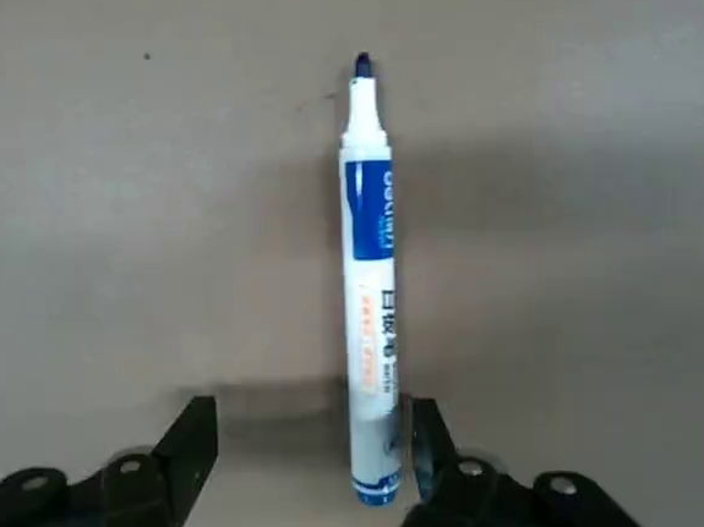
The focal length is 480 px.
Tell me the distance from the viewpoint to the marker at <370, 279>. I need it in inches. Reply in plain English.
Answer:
Along the camera's viewing axis, the marker at <370, 279> is 5.3 in out.
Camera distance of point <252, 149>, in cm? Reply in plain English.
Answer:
Point <252, 149> is at a depth of 14.3 cm.
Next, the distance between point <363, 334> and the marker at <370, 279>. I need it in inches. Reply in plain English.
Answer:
The Euclidean distance from point <363, 334> to the marker at <370, 279> measures 0.6 in.
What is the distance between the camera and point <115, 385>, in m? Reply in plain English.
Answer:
Point <115, 385> has a depth from the camera of 0.154 m.
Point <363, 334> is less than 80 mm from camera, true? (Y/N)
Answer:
N.
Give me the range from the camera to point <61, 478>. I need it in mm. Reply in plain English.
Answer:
The camera is separated from point <61, 478> by 101 mm.
